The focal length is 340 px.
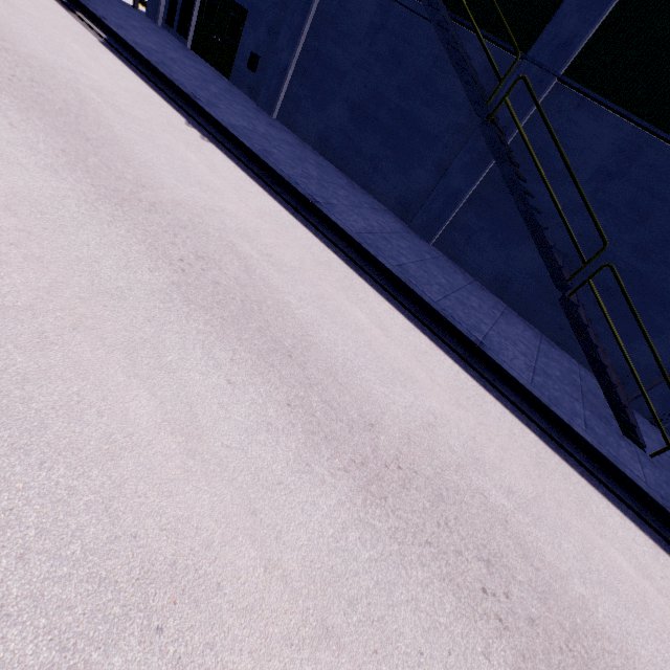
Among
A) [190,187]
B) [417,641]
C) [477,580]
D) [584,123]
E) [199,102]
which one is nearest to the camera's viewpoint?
[417,641]

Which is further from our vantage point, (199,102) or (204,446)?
(199,102)

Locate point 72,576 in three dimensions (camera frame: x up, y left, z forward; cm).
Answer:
(-138, 150, 191)

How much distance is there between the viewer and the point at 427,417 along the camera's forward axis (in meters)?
4.66

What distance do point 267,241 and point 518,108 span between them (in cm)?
785

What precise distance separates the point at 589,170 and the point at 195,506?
433 inches

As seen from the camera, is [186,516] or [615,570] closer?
[186,516]

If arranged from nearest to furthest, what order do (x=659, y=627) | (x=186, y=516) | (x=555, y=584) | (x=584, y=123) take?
(x=186, y=516) < (x=555, y=584) < (x=659, y=627) < (x=584, y=123)

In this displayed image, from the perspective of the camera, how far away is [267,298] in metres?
4.77

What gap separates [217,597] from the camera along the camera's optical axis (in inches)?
85.0

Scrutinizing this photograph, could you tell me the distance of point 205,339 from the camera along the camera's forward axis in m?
3.66

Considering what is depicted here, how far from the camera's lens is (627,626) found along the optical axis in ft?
12.3

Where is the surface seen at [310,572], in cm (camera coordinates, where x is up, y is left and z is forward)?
(-179, 19, 254)

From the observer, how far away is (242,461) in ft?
9.48

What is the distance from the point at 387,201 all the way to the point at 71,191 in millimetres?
9253

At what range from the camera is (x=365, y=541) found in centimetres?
293

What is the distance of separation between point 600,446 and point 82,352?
799cm

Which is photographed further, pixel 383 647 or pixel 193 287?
pixel 193 287

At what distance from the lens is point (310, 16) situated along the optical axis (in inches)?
440

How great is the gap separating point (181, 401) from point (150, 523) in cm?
101

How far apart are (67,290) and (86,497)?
2.06 meters

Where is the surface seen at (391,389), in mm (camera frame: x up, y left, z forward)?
(-769, -784, 4688)

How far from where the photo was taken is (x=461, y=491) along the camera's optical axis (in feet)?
13.0
